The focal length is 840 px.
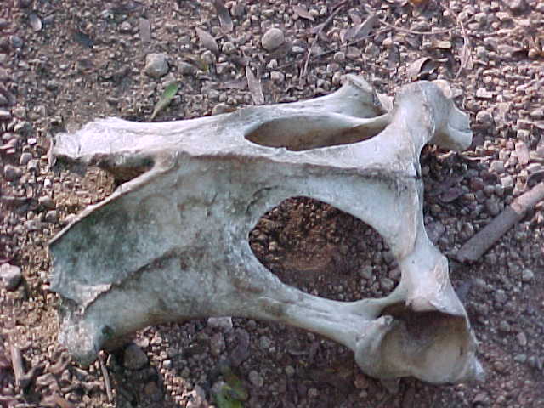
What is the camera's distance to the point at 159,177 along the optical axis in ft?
6.78

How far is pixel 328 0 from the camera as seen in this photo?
319 centimetres

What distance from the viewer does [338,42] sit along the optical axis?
10.2 feet

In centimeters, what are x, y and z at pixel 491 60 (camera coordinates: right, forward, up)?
(79, 305, 52)

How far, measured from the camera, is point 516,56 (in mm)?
3053

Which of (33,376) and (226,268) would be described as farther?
(33,376)

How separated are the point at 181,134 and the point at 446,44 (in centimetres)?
132

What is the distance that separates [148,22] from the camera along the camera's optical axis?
10.2 ft

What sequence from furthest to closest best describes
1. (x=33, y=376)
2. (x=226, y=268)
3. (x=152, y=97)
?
(x=152, y=97), (x=33, y=376), (x=226, y=268)

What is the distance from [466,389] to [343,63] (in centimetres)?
126

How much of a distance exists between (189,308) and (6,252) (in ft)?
2.62

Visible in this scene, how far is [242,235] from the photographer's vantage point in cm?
208

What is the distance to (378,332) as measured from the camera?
206cm

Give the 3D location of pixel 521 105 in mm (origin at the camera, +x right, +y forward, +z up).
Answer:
(865, 2922, 340)

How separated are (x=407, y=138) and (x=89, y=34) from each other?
1381mm

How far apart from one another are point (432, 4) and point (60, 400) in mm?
1949

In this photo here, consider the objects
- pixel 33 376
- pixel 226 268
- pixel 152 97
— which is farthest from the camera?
pixel 152 97

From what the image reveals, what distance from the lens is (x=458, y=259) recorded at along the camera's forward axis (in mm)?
2600

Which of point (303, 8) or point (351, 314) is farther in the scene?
point (303, 8)

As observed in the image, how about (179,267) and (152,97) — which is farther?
(152,97)

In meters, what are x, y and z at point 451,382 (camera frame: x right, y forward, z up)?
(0.46, 2.15, -0.45)

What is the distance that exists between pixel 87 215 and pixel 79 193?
0.65m

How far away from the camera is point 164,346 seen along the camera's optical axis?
8.04ft
